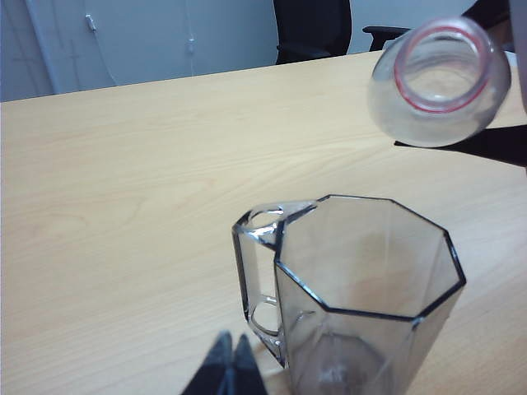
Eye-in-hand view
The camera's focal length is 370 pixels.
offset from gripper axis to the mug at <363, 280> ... 6.3 cm to the right, 6.9 cm down
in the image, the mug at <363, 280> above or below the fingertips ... above
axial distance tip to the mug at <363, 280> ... 10.5 cm
